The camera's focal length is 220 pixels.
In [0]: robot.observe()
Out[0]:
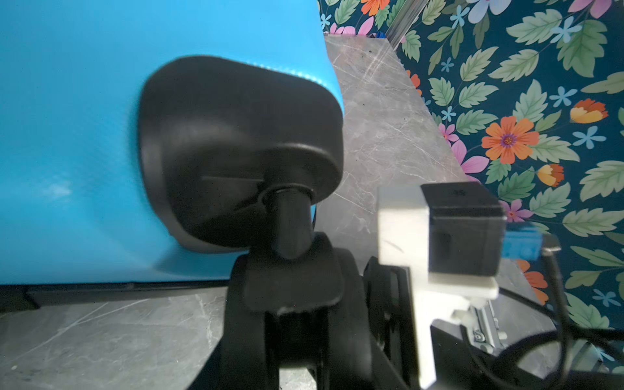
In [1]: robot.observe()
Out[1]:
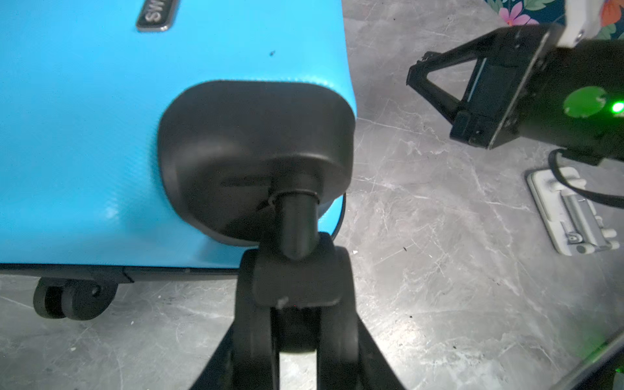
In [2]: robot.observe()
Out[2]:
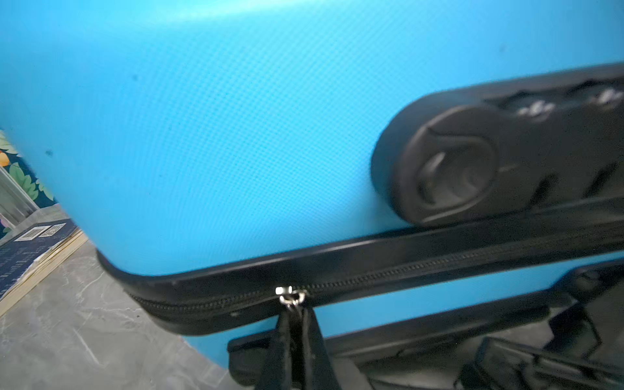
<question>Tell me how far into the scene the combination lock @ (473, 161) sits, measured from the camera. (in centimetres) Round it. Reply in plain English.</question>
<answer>I'd say 6 centimetres.</answer>
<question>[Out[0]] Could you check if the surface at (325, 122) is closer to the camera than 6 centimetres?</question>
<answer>no</answer>
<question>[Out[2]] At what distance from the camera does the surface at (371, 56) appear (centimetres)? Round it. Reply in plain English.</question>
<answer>Roughly 5 centimetres.</answer>
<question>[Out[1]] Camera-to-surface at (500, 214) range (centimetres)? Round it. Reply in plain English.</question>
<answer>I'd estimate 31 centimetres.</answer>
